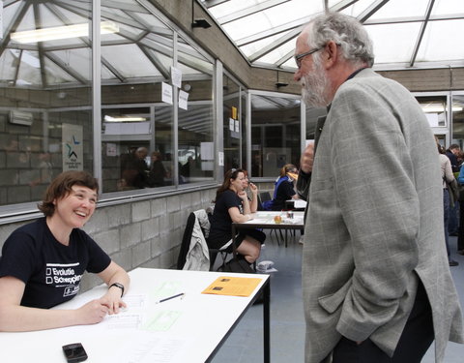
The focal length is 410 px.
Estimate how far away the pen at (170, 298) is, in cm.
176.4
